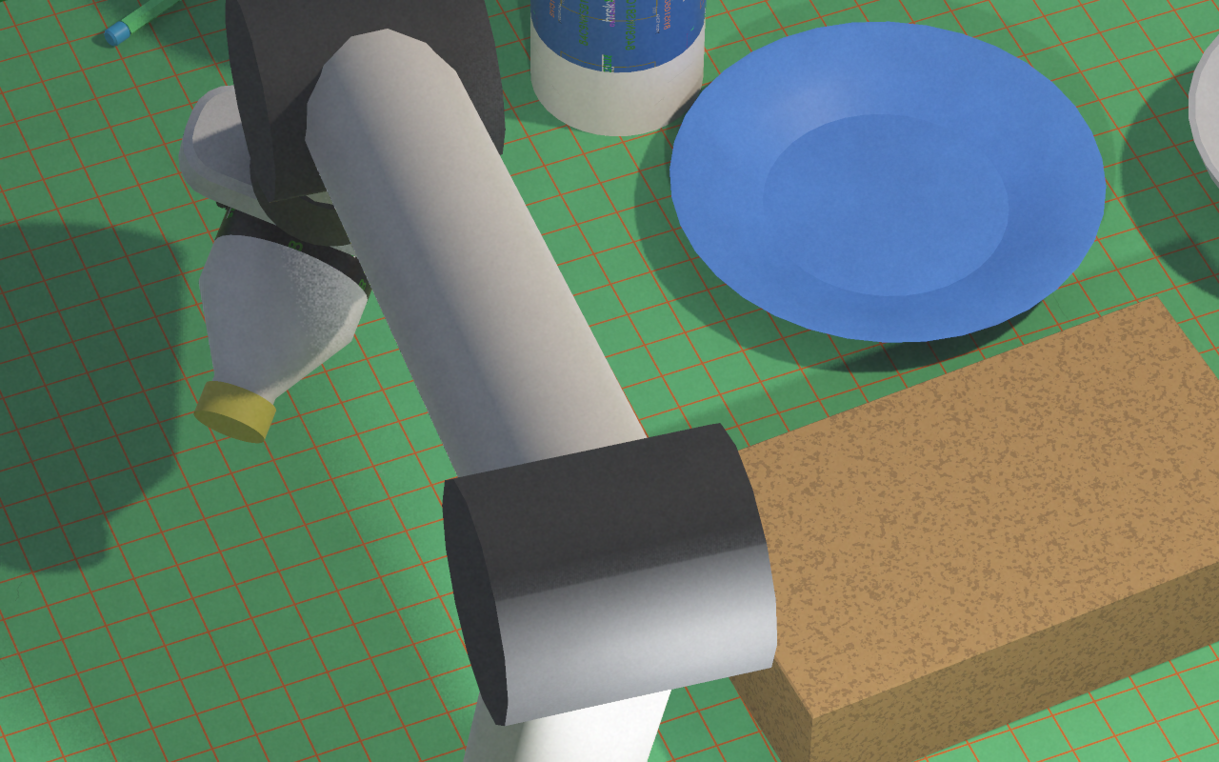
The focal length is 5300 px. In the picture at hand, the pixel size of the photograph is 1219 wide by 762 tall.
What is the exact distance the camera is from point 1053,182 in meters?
2.275

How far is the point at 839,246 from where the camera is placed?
7.417 ft

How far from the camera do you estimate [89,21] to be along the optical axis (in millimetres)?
2347

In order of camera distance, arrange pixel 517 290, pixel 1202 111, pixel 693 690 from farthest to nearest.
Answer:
pixel 1202 111 > pixel 693 690 > pixel 517 290

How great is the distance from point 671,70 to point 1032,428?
26.2 cm

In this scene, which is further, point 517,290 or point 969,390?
point 969,390

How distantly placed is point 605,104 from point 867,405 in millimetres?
229

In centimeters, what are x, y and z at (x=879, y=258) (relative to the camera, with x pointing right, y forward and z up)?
(11.5, 225.6, 5.2)

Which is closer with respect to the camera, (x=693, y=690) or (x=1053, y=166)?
(x=693, y=690)

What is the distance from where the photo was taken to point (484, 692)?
1630mm

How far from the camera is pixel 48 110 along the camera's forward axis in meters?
2.312

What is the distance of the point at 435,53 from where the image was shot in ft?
6.146

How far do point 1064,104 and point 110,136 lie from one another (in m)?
0.414

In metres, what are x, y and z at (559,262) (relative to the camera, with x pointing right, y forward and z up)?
(-0.021, 2.258, 0.051)

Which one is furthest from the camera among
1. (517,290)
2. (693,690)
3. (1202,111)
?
(1202,111)

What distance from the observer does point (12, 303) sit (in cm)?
223.9

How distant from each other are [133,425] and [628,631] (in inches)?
25.47

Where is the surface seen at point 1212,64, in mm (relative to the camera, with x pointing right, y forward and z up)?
(259, 2279, 136)

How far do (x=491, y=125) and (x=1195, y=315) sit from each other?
0.461m

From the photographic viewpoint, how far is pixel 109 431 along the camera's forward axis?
2.194 metres

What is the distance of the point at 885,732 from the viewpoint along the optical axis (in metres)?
2.064

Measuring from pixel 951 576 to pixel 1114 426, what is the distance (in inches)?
4.08
